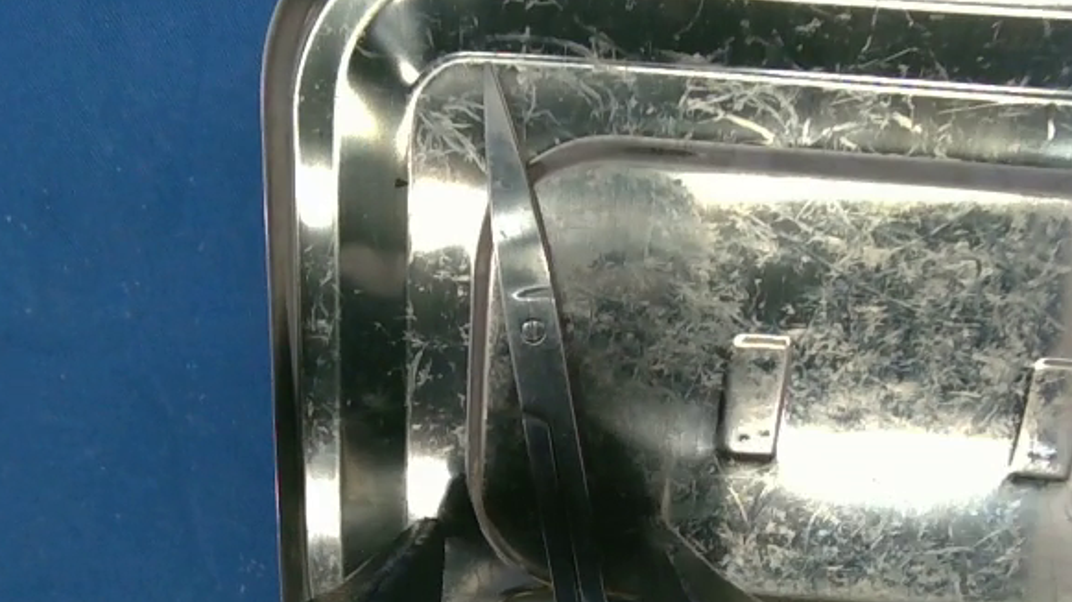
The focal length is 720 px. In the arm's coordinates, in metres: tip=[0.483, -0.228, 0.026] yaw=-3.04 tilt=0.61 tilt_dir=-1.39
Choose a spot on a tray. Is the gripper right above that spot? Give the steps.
Tray: at (866, 386)
Going straight down, the gripper lands at: (543, 527)
Gap right in the picture ≈ 0.063 m
Gap up in the picture ≈ 0.030 m
Picture right, in the arm's axes = (cos(yaw), sin(yaw)) = (cos(-3.04), sin(-3.04)) = (-0.995, -0.101)
Picture up, in the arm's axes = (-sin(yaw), cos(yaw)) = (0.101, -0.995)
Move = gap right × picture right + gap up × picture up = 0.063 × (-0.995, -0.101) + 0.030 × (0.101, -0.995) = (-0.060, -0.036) m
New position = tip + move = (0.483, -0.228) + (-0.060, -0.036) = (0.423, -0.264) m
Distance to move = √((-0.060)² + (-0.036)²) = 0.070 m
Lined up (within 0.02 m)? 0.070 ≥ 0.02, so no
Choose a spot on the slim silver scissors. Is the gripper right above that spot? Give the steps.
Slim silver scissors: at (534, 359)
Going straight down, the gripper lands at: (543, 527)
Gap right in the picture ≈ -0.001 m
Gap up in the picture ≈ 0.035 m
Picture right, in the arm's axes = (cos(yaw), sin(yaw)) = (cos(-3.04), sin(-3.04)) = (-0.995, -0.101)
Picture up, in the arm's axes = (-sin(yaw), cos(yaw)) = (0.101, -0.995)
Move = gap right × picture right + gap up × picture up = -0.001 × (-0.995, -0.101) + 0.035 × (0.101, -0.995) = (0.005, -0.035) m
New position = tip + move = (0.483, -0.228) + (0.005, -0.035) = (0.488, -0.263) m
Distance to move = √(0.005² + (-0.035)²) = 0.035 m
Lined up (within 0.02 m)? 0.035 ≥ 0.02, so no
